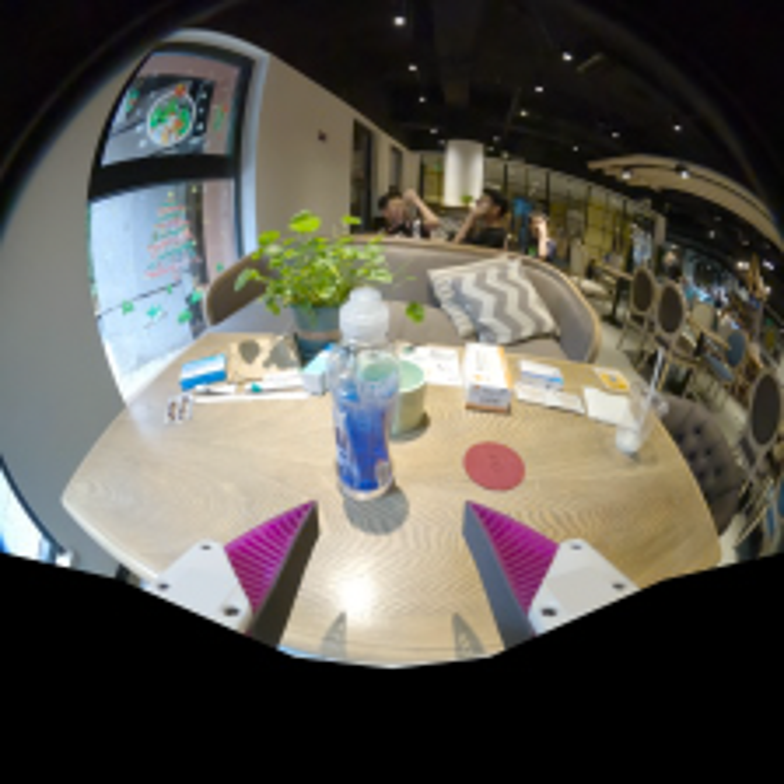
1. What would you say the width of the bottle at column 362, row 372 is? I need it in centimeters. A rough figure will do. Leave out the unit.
6
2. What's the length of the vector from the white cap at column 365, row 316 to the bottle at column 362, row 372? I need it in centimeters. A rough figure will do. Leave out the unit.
5
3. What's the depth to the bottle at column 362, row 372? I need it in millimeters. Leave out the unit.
260
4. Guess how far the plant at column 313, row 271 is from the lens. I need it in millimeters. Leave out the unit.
543
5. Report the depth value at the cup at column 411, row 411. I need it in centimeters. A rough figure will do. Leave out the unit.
44
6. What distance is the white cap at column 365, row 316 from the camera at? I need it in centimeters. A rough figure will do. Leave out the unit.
24
